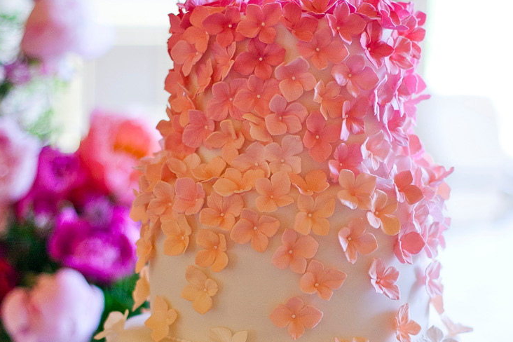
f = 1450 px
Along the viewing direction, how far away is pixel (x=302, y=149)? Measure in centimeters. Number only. 96.4
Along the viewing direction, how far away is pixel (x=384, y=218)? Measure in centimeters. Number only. 97.2
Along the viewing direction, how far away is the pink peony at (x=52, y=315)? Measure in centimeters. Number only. 129.0
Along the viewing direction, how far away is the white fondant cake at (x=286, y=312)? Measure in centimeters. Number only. 96.5
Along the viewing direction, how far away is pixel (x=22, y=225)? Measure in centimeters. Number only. 137.2
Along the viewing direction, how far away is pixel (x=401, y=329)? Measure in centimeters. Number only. 99.0
